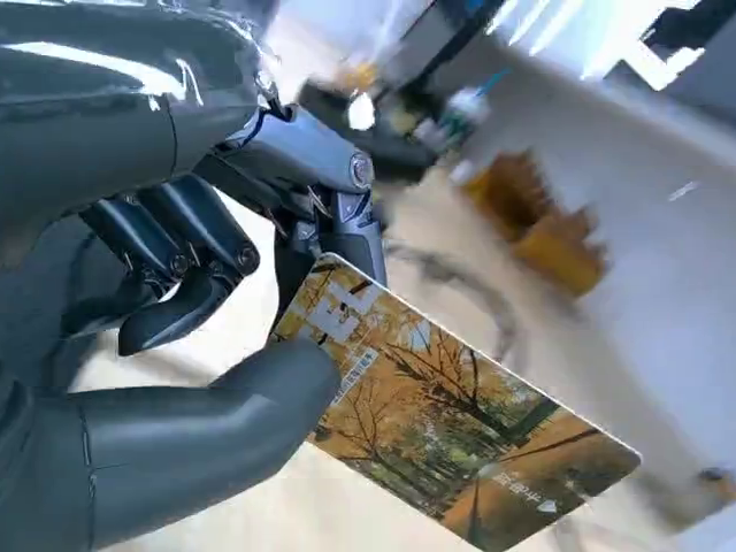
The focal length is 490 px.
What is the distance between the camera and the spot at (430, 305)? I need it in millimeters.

415 millimeters

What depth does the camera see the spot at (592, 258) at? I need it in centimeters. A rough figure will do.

73 centimeters

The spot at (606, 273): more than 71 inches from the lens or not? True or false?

false

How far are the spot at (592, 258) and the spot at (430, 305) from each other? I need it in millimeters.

414 millimeters

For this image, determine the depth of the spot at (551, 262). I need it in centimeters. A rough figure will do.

72 centimeters

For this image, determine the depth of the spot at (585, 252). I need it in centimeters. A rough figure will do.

72 centimeters

